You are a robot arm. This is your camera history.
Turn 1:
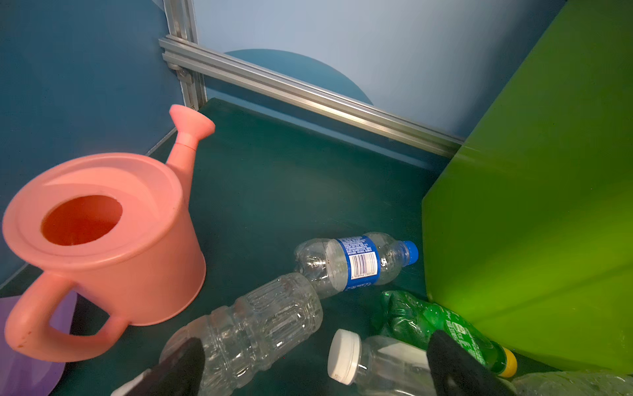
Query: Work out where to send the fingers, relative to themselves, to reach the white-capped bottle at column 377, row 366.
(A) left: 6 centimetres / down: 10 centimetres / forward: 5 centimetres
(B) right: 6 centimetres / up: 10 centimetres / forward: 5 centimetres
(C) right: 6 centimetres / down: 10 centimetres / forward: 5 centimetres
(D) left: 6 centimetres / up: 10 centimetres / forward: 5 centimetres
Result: C
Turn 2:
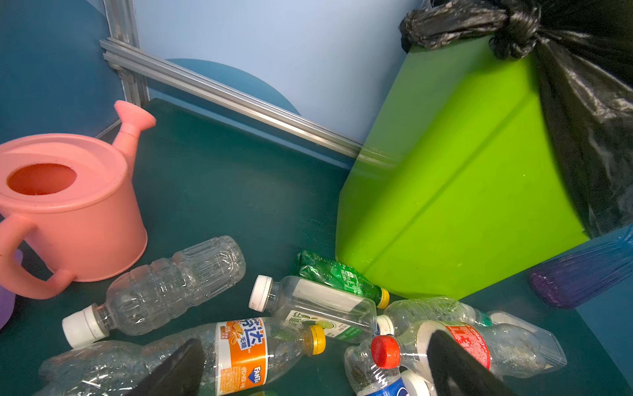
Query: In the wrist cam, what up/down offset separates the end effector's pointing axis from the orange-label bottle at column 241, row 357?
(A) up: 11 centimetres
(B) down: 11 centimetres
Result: B
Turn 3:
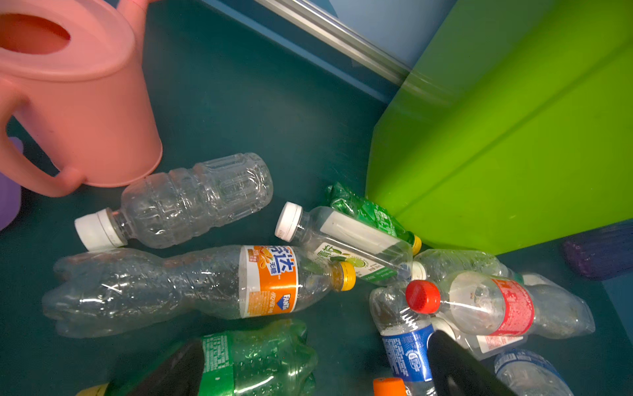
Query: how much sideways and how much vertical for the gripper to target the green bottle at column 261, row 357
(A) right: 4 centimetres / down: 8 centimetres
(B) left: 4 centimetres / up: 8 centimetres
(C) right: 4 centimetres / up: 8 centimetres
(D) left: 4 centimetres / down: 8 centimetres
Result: D
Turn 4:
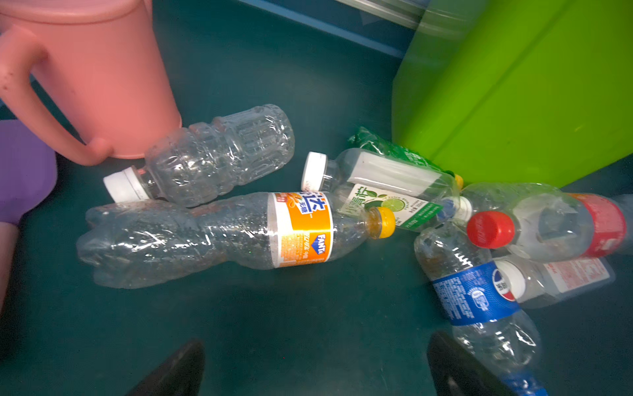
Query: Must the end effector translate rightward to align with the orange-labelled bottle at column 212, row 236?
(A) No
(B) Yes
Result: A
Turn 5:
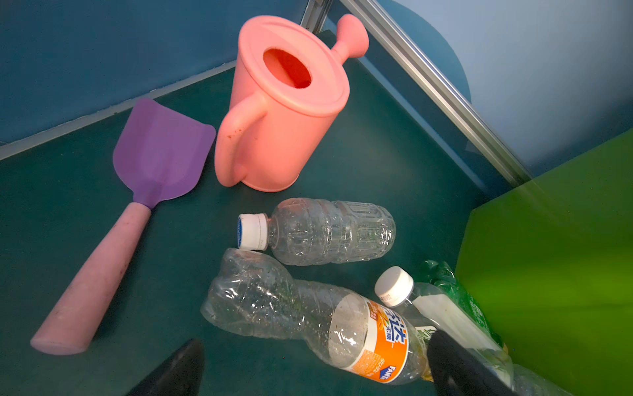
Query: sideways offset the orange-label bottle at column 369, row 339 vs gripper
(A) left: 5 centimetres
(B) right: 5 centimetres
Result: B
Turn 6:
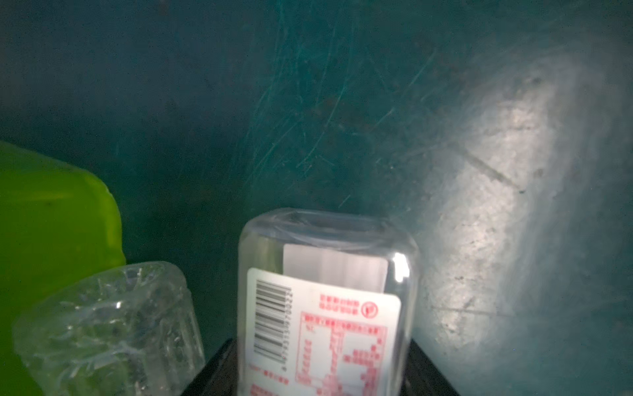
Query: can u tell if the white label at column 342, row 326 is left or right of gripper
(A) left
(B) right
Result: B
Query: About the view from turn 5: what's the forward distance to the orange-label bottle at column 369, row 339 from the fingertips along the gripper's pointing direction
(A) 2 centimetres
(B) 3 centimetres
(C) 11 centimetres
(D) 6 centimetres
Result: D
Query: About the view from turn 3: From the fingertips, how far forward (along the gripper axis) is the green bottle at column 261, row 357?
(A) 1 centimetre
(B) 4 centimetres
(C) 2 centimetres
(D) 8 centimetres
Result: B
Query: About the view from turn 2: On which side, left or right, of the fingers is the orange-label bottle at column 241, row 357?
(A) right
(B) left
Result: B
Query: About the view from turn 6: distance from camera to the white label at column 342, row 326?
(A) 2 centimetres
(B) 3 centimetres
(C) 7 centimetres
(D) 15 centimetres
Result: C
